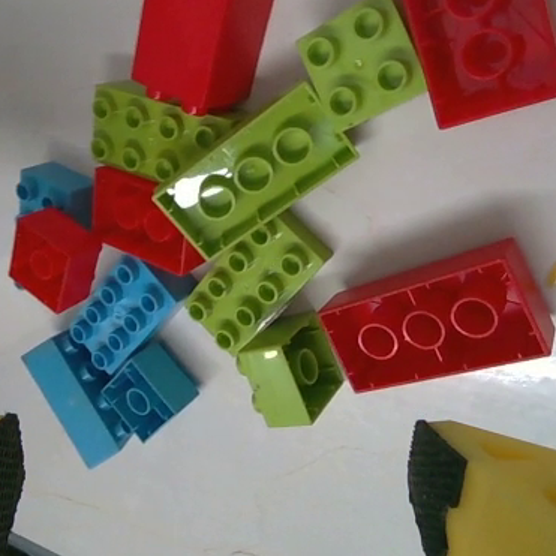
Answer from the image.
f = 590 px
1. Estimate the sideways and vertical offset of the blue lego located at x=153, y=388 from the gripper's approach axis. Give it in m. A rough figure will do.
0.03 m to the left and 0.10 m down.
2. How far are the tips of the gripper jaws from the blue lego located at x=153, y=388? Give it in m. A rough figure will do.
Roughly 0.17 m.
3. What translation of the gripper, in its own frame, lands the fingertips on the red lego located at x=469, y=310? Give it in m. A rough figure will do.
0.08 m to the right, 0.03 m down and 0.08 m forward.
